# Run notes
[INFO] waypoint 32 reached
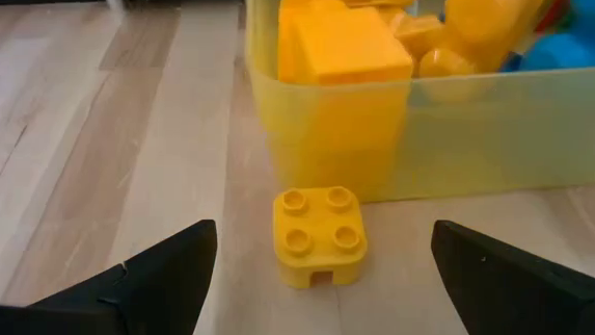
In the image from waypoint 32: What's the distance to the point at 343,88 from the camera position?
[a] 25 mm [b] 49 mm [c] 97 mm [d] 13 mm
[c]
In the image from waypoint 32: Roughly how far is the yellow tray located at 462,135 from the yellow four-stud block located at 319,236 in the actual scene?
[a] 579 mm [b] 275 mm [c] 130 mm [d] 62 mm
[d]
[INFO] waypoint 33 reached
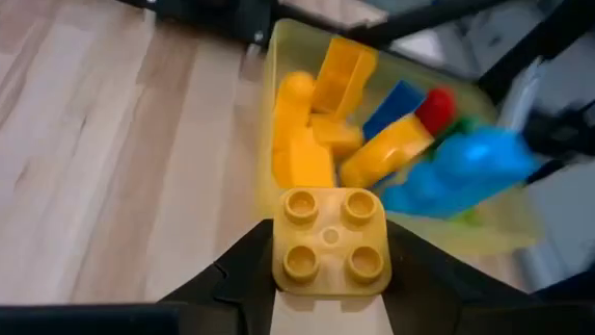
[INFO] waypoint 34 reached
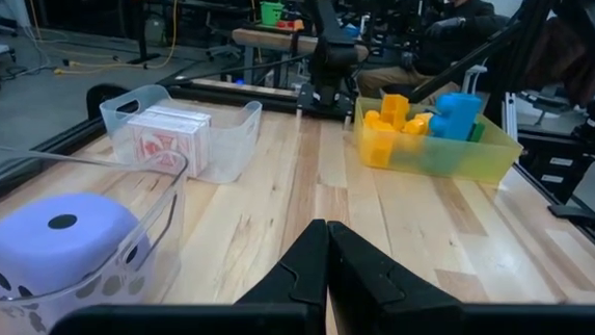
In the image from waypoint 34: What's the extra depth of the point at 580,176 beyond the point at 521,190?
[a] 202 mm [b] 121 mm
[a]
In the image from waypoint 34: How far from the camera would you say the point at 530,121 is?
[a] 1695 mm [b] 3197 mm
[b]
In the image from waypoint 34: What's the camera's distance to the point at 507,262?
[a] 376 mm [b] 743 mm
[a]
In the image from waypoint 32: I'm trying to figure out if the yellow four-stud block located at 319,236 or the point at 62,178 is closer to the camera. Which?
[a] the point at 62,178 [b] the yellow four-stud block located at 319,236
[b]
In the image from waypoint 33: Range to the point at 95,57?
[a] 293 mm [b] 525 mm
[a]
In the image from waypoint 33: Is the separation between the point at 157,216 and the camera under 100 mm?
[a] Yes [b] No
[b]
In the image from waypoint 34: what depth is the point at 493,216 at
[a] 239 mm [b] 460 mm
[b]
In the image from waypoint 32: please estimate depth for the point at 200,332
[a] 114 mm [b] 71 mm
[a]
